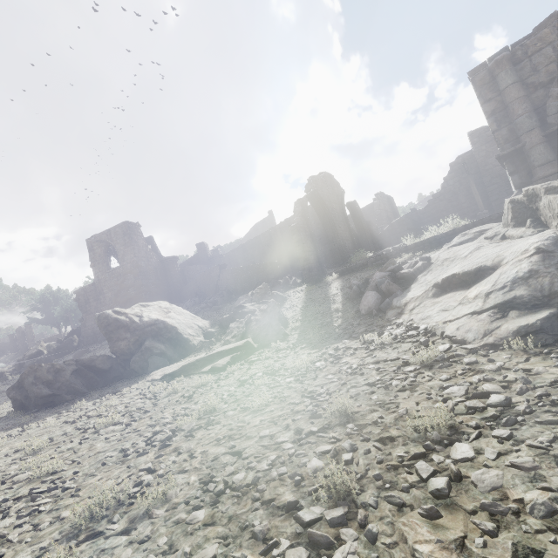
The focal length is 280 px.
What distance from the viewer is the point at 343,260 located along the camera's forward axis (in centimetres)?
2011

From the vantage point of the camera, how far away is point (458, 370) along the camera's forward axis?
3428 mm

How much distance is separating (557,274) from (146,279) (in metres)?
31.2

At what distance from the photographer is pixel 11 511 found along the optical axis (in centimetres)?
321

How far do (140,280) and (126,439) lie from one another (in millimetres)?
26704

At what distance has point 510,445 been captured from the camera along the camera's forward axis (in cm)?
203

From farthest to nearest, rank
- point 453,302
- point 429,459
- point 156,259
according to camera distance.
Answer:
point 156,259 → point 453,302 → point 429,459

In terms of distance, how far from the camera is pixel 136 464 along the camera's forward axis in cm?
363

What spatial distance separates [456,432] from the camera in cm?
234

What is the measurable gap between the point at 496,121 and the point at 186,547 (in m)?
15.3

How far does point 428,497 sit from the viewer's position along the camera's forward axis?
180 centimetres

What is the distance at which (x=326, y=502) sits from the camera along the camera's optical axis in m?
2.00

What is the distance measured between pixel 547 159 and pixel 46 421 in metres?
18.6

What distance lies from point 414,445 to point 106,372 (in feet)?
44.4

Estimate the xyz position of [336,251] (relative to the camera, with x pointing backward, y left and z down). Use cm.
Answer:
(-2017, -413, -199)

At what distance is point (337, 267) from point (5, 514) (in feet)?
60.3

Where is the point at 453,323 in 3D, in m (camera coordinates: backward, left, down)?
(-4.68, -2.93, 0.75)

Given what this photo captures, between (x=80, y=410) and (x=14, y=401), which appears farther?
(x=14, y=401)

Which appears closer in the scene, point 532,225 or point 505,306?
point 505,306

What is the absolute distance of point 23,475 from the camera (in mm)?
4309

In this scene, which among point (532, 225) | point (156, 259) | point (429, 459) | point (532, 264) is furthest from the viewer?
point (156, 259)

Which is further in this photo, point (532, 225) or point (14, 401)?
point (14, 401)

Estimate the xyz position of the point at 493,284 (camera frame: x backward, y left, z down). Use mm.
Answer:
(-4566, -3518, 93)
